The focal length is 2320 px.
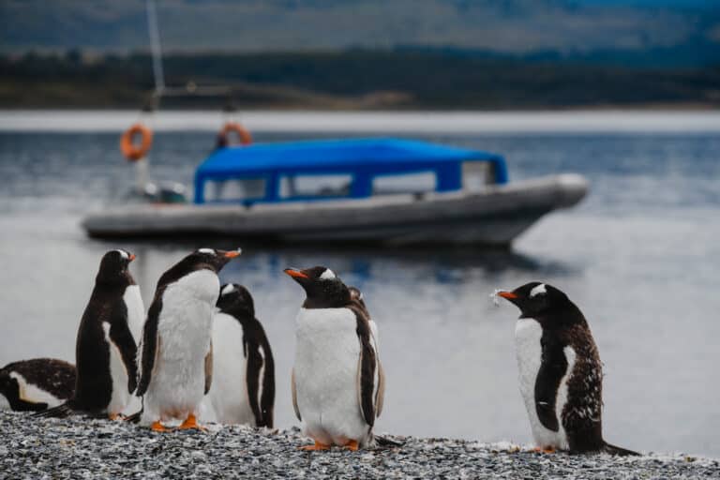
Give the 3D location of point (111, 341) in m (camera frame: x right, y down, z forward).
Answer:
(-1.55, 0.64, 14.52)

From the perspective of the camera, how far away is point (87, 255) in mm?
51250

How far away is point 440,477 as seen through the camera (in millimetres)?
12172

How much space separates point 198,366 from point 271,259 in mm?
34380

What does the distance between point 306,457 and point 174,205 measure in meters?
37.9

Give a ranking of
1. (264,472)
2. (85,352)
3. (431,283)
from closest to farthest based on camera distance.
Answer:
(264,472) < (85,352) < (431,283)

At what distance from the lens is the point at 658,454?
15195 millimetres

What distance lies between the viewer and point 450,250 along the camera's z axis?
49.5m

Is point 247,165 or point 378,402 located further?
point 247,165

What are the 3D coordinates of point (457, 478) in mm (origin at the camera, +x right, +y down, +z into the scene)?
(507, 1247, 12141)

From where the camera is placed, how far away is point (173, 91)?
53812 millimetres

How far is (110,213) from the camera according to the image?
51656 millimetres

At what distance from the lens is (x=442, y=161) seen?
1788 inches

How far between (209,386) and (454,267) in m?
31.7

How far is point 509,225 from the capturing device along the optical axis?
158ft

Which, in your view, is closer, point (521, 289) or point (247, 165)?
point (521, 289)

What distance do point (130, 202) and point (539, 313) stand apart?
40.6 m

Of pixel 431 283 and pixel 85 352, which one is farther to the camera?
pixel 431 283

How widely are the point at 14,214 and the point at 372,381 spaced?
63294 millimetres

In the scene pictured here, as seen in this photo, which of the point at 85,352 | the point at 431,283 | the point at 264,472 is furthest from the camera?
the point at 431,283

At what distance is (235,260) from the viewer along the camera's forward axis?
49.7 metres

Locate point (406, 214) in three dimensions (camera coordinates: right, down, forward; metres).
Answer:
(0.94, -0.52, 47.00)

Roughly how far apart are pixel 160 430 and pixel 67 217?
5884 centimetres
